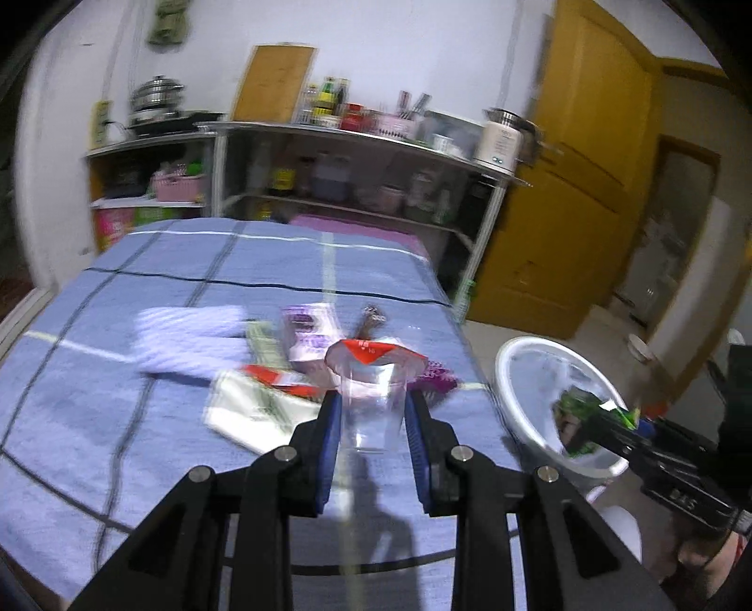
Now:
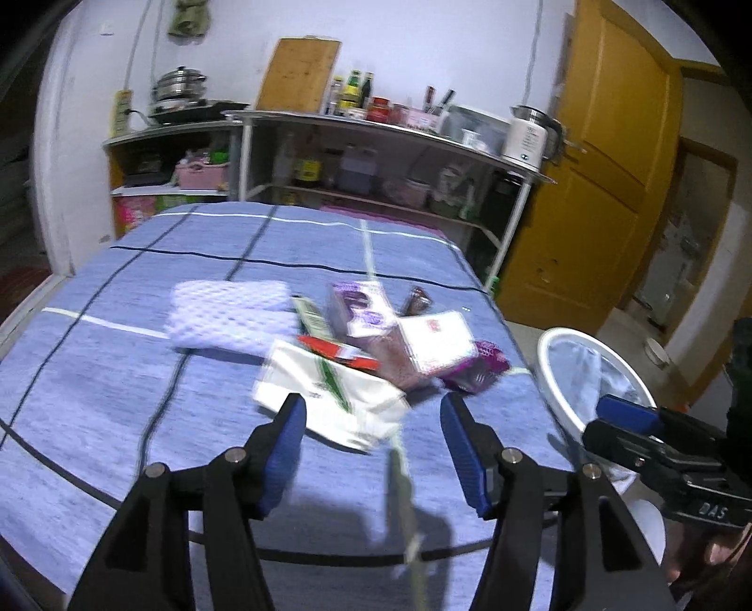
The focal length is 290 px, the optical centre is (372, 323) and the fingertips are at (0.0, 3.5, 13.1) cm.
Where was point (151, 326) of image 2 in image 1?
[121, 352]
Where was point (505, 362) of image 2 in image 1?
[454, 380]
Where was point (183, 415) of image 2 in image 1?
[151, 435]
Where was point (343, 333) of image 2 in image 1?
[288, 357]
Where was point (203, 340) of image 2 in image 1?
[165, 366]
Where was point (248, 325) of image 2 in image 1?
[204, 351]
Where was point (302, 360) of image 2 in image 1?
[246, 388]
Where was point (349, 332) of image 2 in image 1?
[293, 357]
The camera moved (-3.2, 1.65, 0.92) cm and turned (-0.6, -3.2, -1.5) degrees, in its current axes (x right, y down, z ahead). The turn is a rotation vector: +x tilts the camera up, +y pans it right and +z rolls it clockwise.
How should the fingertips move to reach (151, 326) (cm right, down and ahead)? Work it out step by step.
Same point in image 1: (121, 352)
Lens distortion: too large to triangulate
Estimated depth ≈ 21.2 cm
Right of the camera ≈ -20.5 cm
Down from the camera ≈ 0.3 cm
Offset = (right, down, depth) − fingertips = (-20.5, 0.3, 21.2) − (0.0, 3.5, 13.1) = (-20.5, -3.2, 8.1) cm
Between the fingers? no
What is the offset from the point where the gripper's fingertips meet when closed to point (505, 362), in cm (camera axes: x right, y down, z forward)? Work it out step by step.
Same point in image 1: (454, 380)
Lens distortion: too large to triangulate
Estimated depth ≈ 23.4 cm
Right of the camera ≈ 11.7 cm
Down from the camera ≈ 3.4 cm
Offset = (right, down, depth) − fingertips = (11.7, 3.4, 23.4) − (0.0, 3.5, 13.1) = (11.7, -0.1, 10.3) cm
Between the fingers? no
